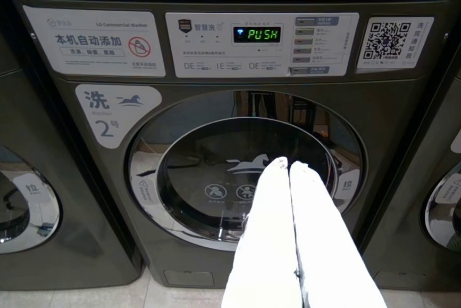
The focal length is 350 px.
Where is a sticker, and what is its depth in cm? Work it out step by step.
Position in the image: (97, 41)
Endpoints: (39, 39), (159, 45)
Size in pixels = sqrt((159 - 39)**2 + (45 - 39)**2) = 120 px
Real size ~ 18.1 cm
Depth = focal length * real size / size in pixels = 350 * 18.1 / 120 = 52.8 cm
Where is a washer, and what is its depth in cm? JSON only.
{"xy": [14, 217], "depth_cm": 90.0}
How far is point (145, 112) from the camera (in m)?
0.63
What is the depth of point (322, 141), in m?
0.72
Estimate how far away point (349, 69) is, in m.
0.58
